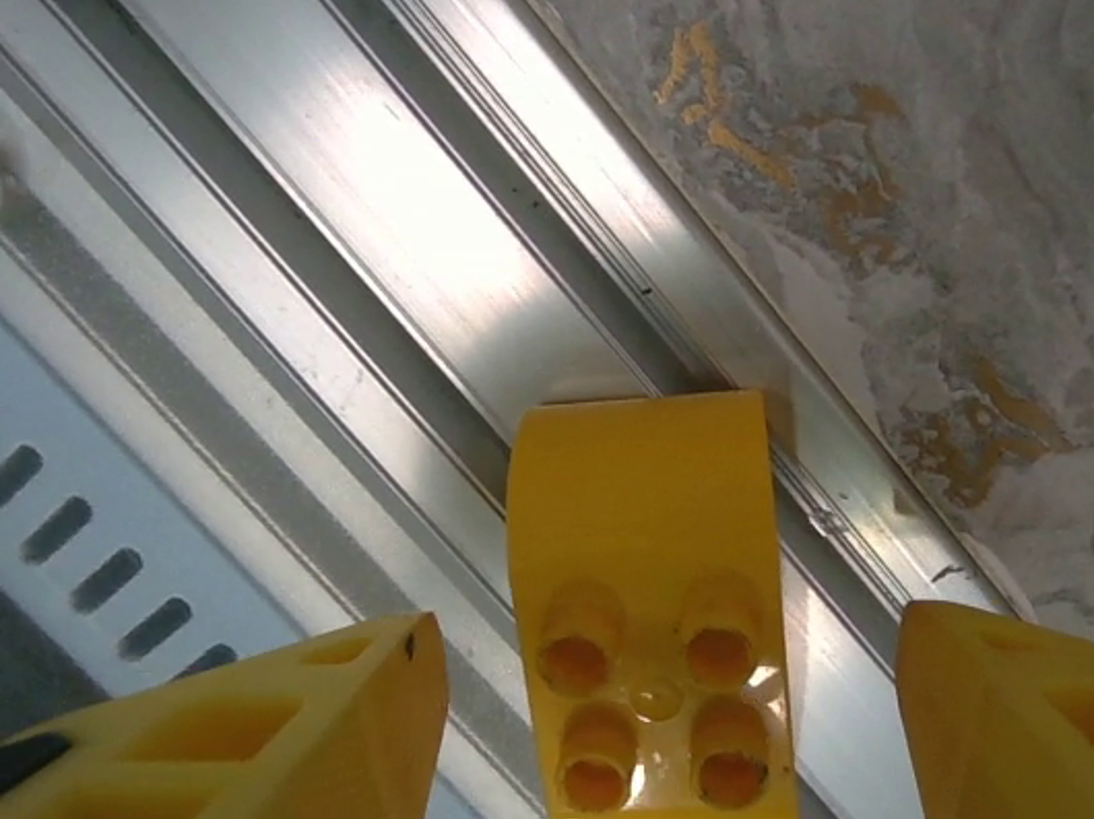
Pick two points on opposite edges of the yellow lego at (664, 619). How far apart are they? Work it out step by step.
Actual span ≈ 3.1 cm
Endpoints: (518, 630), (780, 611)
Apparent span = √((780 − 518)² + (630 − 611)²) = 263 px
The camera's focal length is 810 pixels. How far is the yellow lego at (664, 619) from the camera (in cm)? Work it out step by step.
Depth = focal length × actual span / apparent span = 810 × 3.1 / 263 = 9.5 cm
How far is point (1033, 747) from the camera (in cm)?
6.1
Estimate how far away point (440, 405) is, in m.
0.114
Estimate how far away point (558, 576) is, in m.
0.094
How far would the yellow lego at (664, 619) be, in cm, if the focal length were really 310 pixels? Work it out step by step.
Depth = focal length × actual span / apparent span = 310 × 3.1 / 263 = 3.7 cm
